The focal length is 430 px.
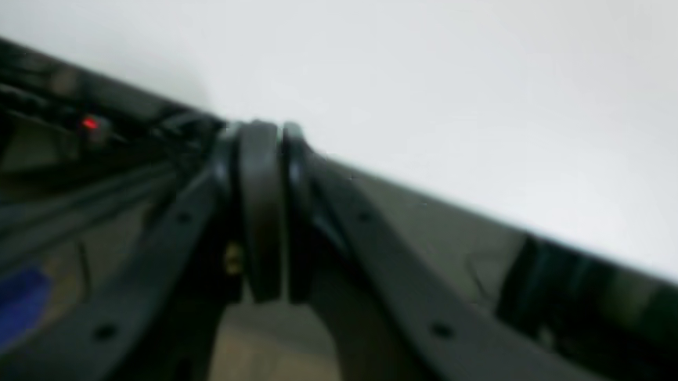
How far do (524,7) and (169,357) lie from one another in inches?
6.29

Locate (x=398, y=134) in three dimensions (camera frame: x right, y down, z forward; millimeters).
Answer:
(21, -21, 166)

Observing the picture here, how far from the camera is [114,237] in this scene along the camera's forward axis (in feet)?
2.89

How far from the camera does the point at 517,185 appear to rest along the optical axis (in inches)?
6.62

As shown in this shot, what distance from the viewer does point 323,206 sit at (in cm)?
8.8

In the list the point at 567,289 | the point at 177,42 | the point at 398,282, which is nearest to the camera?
the point at 398,282

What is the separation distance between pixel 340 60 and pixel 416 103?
0.107ft

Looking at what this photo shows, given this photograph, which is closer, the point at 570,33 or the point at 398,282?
the point at 398,282

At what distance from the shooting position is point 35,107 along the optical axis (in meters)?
0.80

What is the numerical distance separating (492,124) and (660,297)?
3.367 feet

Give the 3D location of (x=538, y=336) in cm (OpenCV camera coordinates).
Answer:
(40.6, 30.1, 95.9)

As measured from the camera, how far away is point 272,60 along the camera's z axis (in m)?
0.16

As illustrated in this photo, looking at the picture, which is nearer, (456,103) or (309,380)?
(456,103)

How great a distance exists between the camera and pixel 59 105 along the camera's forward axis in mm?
802

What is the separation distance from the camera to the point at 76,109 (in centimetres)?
80.6

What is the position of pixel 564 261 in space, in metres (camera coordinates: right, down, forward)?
(0.440, 0.141, 0.926)

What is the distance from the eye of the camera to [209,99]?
0.535ft

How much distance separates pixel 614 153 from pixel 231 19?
14.8cm

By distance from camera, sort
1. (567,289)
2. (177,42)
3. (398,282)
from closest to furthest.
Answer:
(398,282) → (177,42) → (567,289)

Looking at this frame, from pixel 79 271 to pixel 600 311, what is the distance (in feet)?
3.62

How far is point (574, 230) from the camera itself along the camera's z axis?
17.0 cm

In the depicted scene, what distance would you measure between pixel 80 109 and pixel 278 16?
82.5 cm

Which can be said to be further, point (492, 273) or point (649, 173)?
point (492, 273)
